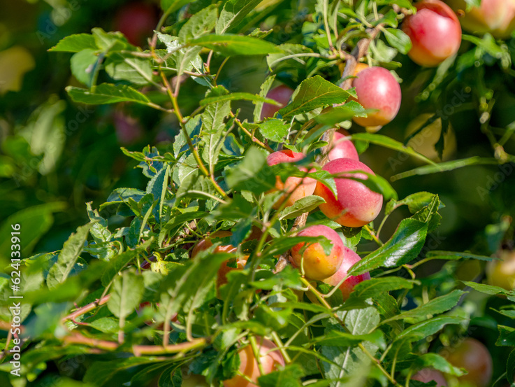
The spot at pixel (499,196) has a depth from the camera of 607mm.
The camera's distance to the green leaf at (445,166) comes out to 507mm.
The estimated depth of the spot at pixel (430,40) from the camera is 488mm.
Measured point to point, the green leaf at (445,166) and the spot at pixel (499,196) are 114mm apart.
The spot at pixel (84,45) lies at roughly 355mm from the camera.
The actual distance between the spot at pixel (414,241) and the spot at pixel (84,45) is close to 168mm.
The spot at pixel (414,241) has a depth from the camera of 400mm.
